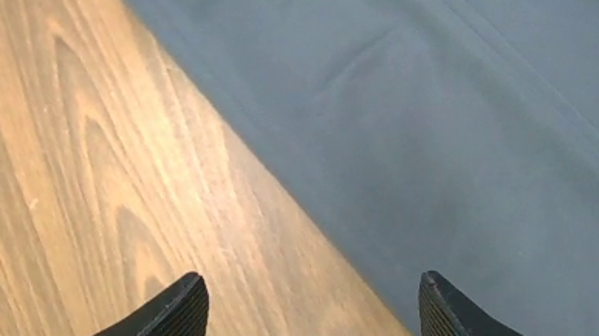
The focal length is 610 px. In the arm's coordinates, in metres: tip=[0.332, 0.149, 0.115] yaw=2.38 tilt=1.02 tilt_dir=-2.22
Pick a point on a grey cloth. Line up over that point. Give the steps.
Grey cloth: pixel (520, 112)
Going straight down, the gripper lands at: (364, 288)
Error right in the image ≈ 0.065 m
Error up in the image ≈ 0.068 m
Image right, in the arm's axes = (cos(yaw), sin(yaw)) = (cos(2.38), sin(2.38)) = (-0.724, 0.690)
Image up, in the arm's axes = (-sin(yaw), cos(yaw)) = (-0.690, -0.724)
Move = error right × image right + error up × image up = 0.065 × (-0.724, 0.690) + 0.068 × (-0.690, -0.724) = (-0.094, -0.004) m
New position = tip + move = (0.332, 0.149) + (-0.094, -0.004) = (0.238, 0.145) m
Length of the move = √((-0.094)² + (-0.004)²) = 0.094 m
Lined up before the move (within 0.02 m)? 0.094 ≥ 0.02, so no
